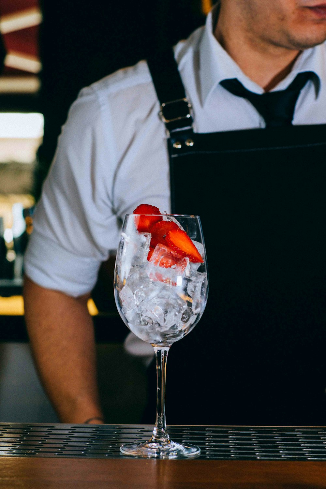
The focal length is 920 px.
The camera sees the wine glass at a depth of 0.82 m.
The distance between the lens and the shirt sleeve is 1.32 m.
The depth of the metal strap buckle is 1.23 m.
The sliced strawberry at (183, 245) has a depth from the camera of 0.82 m.
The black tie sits 1.28 m from the camera.
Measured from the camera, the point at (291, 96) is 1.28 m away.
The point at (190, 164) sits 1.23 m from the camera.
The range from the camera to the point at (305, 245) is 1.21 m.
